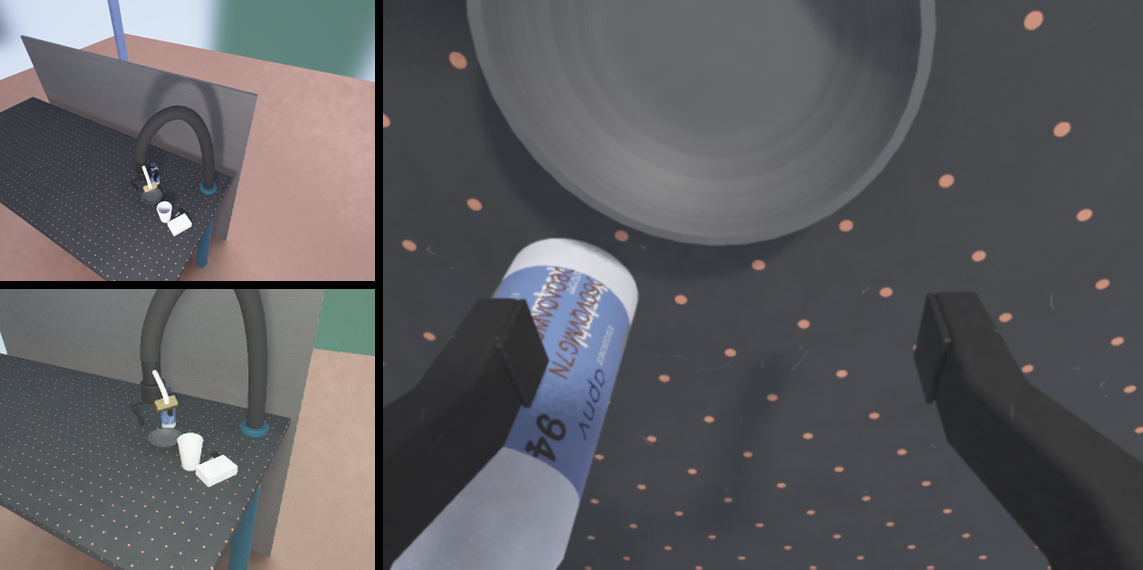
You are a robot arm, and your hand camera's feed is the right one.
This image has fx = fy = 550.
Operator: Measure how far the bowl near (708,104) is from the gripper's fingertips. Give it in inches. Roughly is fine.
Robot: Around 3in to the bowl near (708,104).
